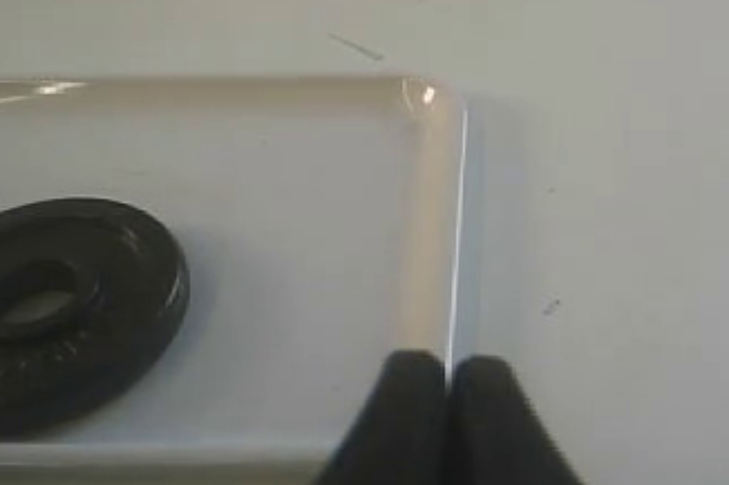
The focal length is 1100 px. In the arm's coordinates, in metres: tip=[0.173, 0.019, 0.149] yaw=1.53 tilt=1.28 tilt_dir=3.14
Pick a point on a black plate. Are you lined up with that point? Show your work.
Black plate: pixel (32, 311)
Where the gripper would land, going straight down: below the picture
Offset right in the picture ≈ -0.152 m
Offset up in the picture ≈ 0.181 m
Picture right, in the arm's axes = (cos(yaw), sin(yaw)) = (cos(1.53), sin(1.53)) = (0.041, 0.999)
Picture up, in the arm's axes = (-sin(yaw), cos(yaw)) = (-0.999, 0.041)
Move = offset right · picture right + offset up · picture up = -0.152 · (0.041, 0.999) + 0.181 · (-0.999, 0.041) = (-0.187, -0.144) m
Target = tip + move = (0.173, 0.019) + (-0.187, -0.144) = (-0.014, -0.125) m
Length of the move = √((-0.187)² + (-0.144)²) = 0.236 m
Lined up (within 0.02 m)? 0.236 ≥ 0.02, so no
